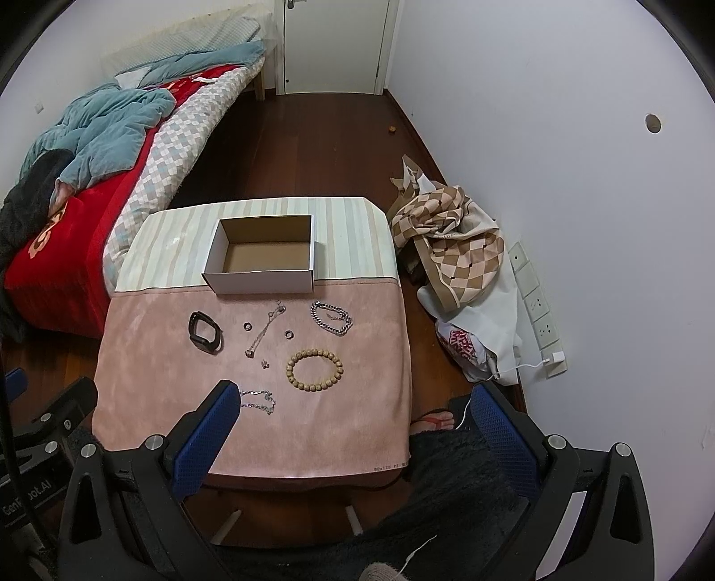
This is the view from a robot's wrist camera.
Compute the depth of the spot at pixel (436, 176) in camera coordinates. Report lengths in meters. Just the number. 1.308
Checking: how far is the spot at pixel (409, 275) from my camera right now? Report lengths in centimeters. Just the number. 96.3
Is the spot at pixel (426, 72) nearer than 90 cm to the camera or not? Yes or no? No.
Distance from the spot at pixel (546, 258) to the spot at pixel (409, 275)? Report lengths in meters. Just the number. 0.477
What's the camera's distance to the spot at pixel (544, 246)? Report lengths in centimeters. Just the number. 65.6
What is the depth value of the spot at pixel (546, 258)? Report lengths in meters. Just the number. 0.656
